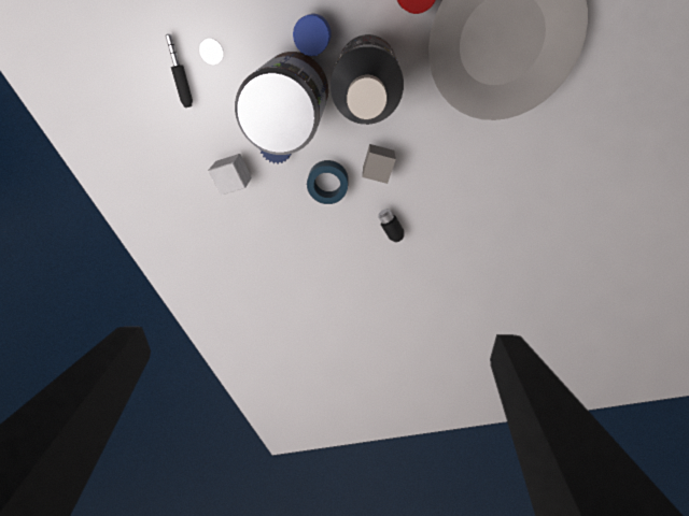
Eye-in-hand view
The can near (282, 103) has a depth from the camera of 13.8 inches.
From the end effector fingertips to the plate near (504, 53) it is 16.8 inches.
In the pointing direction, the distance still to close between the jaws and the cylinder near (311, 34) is 14.9 inches.
